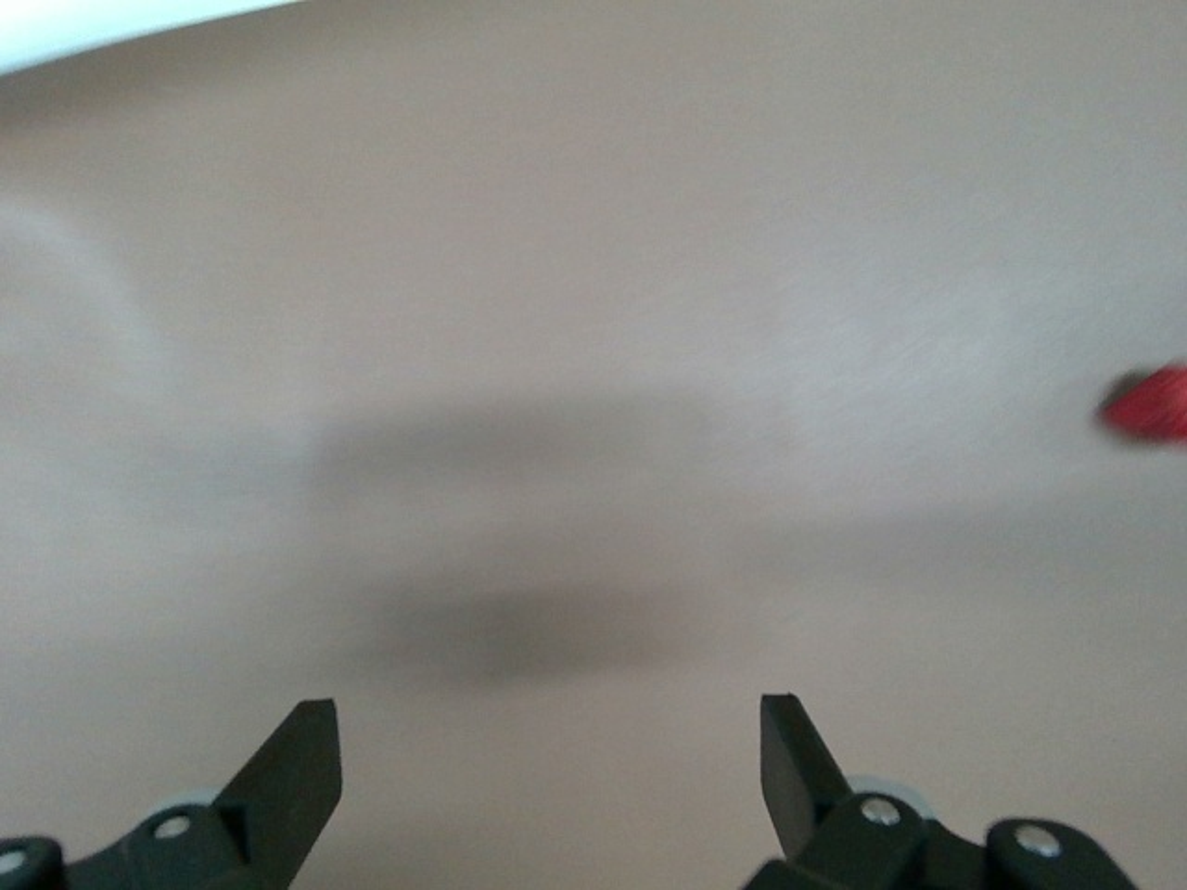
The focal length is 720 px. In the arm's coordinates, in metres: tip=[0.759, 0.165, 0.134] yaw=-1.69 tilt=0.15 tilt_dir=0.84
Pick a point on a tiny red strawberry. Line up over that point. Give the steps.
Tiny red strawberry: pixel (1150, 401)
Spot straight below the gripper: (608, 579)
Gap right in the picture ≈ 0.202 m
Gap up in the picture ≈ 0.072 m
Picture right, in the arm's axes = (cos(yaw), sin(yaw)) = (cos(-1.69), sin(-1.69)) = (-0.119, -0.993)
Picture up, in the arm's axes = (-sin(yaw), cos(yaw)) = (0.993, -0.119)
Move = gap right × picture right + gap up × picture up = 0.202 × (-0.119, -0.993) + 0.072 × (0.993, -0.119) = (0.047, -0.209) m
Goal = tip + move = (0.759, 0.165) + (0.047, -0.209) = (0.806, -0.044) m
Length of the move = √(0.047² + (-0.209)²) = 0.214 m
Lined up before the move (within 0.02 m)? 0.214 ≥ 0.02, so no
